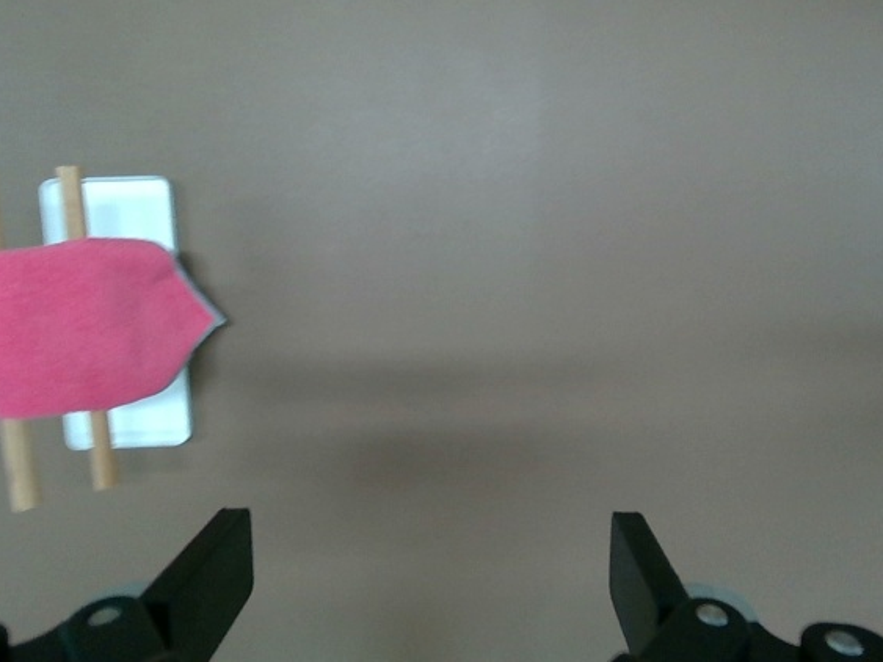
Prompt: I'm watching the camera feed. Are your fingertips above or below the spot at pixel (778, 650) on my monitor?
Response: above

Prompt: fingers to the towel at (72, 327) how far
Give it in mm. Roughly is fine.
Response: 393

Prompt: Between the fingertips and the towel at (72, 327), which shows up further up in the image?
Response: the towel at (72, 327)

